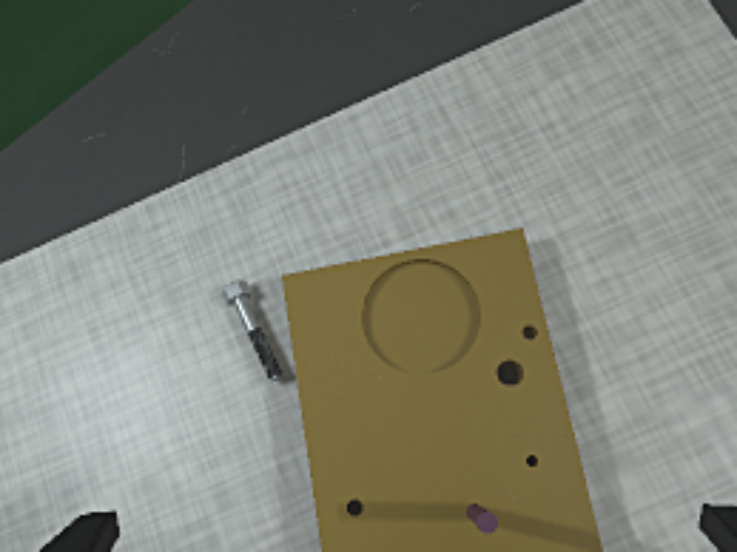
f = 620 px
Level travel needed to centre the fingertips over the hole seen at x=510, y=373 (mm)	66
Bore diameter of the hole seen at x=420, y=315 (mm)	55
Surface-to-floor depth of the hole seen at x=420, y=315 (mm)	5
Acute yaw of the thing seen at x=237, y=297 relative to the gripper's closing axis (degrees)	64
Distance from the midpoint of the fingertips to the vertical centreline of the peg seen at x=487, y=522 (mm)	26
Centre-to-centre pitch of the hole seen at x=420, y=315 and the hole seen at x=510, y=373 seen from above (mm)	48
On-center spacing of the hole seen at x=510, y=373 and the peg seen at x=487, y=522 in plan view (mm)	63
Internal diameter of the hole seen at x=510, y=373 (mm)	12
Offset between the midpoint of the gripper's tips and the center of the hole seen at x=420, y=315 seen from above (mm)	78
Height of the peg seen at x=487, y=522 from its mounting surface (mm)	55
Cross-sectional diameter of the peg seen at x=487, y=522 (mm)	7
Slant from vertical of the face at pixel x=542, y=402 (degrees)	90
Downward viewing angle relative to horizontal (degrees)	72
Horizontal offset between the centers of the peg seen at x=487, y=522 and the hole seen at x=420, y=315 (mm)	90
